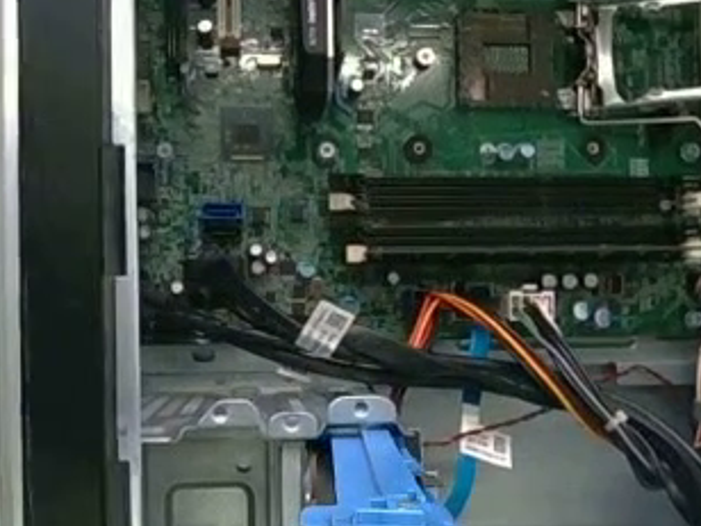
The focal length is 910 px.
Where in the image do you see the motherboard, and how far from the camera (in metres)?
(463, 46), 0.384 metres

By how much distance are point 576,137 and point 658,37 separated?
57 millimetres

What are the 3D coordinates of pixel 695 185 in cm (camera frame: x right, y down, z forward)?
(14.4, -3.2, 38.2)

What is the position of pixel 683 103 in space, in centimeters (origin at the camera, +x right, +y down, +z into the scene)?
(13.8, -6.6, 38.2)

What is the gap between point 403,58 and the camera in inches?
15.06

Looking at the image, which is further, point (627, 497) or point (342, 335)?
point (627, 497)

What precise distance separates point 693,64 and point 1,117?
296 millimetres

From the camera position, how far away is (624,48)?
393 millimetres

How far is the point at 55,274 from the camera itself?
0.683ft

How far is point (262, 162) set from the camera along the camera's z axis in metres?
0.373

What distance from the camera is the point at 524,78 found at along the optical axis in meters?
0.386

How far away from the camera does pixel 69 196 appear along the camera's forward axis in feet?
0.689

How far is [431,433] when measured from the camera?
0.339 m

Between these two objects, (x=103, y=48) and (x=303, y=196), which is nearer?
(x=103, y=48)

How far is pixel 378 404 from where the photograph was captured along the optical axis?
0.234 meters

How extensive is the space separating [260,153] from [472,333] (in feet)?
0.369

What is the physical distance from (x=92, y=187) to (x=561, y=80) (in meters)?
0.241

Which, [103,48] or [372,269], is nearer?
[103,48]
